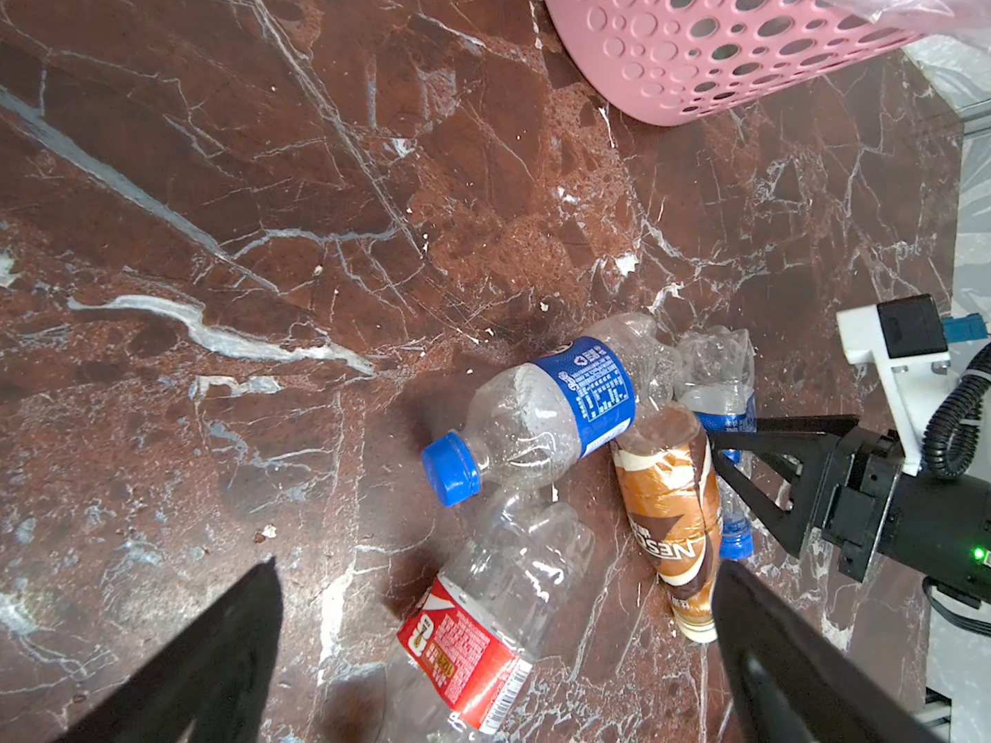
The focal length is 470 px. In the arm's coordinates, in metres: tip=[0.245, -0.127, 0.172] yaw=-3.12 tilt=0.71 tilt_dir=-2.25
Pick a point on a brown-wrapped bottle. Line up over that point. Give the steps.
Brown-wrapped bottle: pixel (668, 510)
Spot straight below the gripper: (331, 451)
Error right in the image ≈ 0.183 m
Error up in the image ≈ -0.042 m
Image right, in the arm's axes = (cos(yaw), sin(yaw)) = (cos(-3.12), sin(-3.12)) = (-1.000, -0.022)
Image up, in the arm's axes = (-sin(yaw), cos(yaw)) = (0.022, -1.000)
Move = error right · image right + error up · image up = 0.183 · (-1.000, -0.022) + (-0.042) · (0.022, -1.000) = (-0.184, 0.038) m
Target = tip + move = (0.245, -0.127) + (-0.184, 0.038) = (0.061, -0.089) m
Length of the move = √((-0.184)² + 0.038²) = 0.188 m
Lined up to begin with (within 0.02 m)? 0.188 ≥ 0.02, so no
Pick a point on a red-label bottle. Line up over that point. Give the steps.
Red-label bottle: pixel (467, 637)
Spot straight below the gripper: (331, 451)
Error right in the image ≈ 0.050 m
Error up in the image ≈ -0.074 m
Image right, in the arm's axes = (cos(yaw), sin(yaw)) = (cos(-3.12), sin(-3.12)) = (-1.000, -0.022)
Image up, in the arm's axes = (-sin(yaw), cos(yaw)) = (0.022, -1.000)
Move = error right · image right + error up · image up = 0.050 · (-1.000, -0.022) + (-0.074) · (0.022, -1.000) = (-0.052, 0.073) m
Target = tip + move = (0.245, -0.127) + (-0.052, 0.073) = (0.193, -0.054) m
Length of the move = √((-0.052)² + 0.073²) = 0.090 m
Lined up to begin with (within 0.02 m)? 0.090 ≥ 0.02, so no
